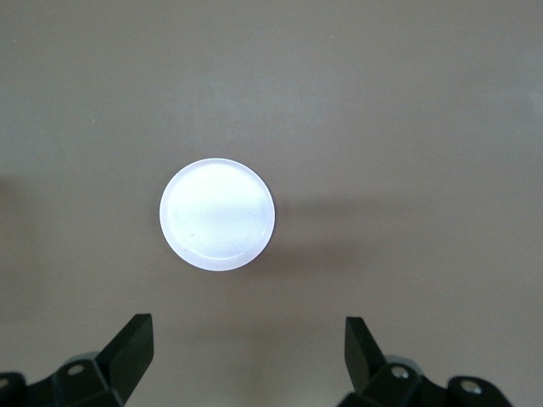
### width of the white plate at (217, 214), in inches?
7.3 inches.

